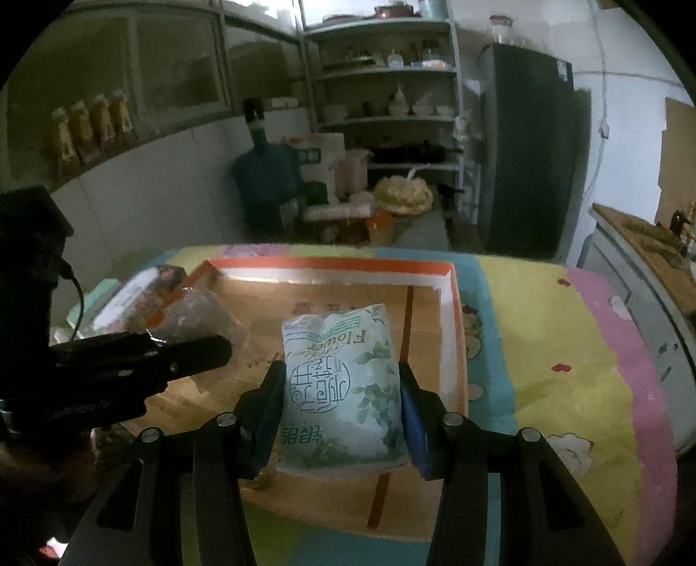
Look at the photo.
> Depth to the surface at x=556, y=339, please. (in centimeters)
19
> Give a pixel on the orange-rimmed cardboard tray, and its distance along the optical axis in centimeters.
x=453, y=314, 21cm
